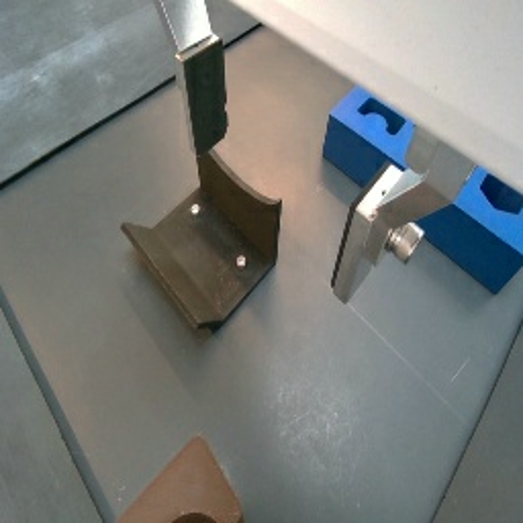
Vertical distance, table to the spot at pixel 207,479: 15.1 cm
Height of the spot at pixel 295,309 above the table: 0.0 cm
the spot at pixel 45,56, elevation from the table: 6.2 cm
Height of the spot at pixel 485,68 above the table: 25.0 cm
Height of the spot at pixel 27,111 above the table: 3.6 cm
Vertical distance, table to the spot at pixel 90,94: 2.5 cm
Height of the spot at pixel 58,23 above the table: 7.7 cm
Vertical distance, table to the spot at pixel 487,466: 2.0 cm
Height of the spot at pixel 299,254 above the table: 0.0 cm
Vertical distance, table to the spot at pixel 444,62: 24.8 cm
